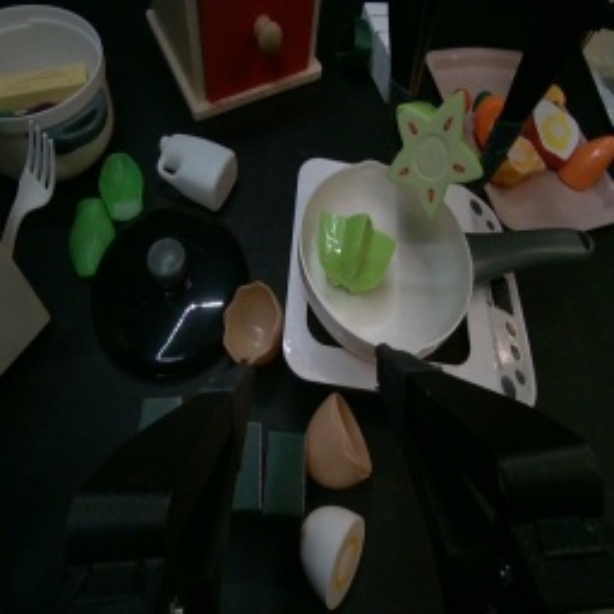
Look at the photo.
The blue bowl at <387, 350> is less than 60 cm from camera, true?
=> no blue bowl in view
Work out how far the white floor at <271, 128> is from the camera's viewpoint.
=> not in the image
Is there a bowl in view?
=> yes
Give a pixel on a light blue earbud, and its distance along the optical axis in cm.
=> not visible
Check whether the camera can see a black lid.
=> yes
